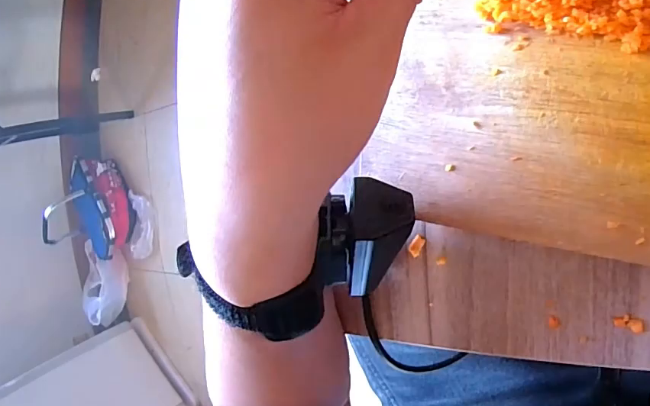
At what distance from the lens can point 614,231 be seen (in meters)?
0.18

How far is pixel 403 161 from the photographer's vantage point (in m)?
0.23

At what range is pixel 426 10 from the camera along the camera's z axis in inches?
8.46

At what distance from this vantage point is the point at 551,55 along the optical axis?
0.18 metres

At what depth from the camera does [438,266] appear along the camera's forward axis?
0.25 meters

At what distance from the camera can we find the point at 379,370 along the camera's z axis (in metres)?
0.46

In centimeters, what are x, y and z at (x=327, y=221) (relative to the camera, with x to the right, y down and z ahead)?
(0.1, 0.9, 22.5)

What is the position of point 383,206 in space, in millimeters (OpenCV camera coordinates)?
(27, 2, 217)

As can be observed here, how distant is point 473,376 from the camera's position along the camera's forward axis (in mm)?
401

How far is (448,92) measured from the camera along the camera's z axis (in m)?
0.21

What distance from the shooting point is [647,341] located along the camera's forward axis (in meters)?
0.19

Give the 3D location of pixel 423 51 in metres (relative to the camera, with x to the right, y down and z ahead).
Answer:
(0.044, -0.075, 0.220)
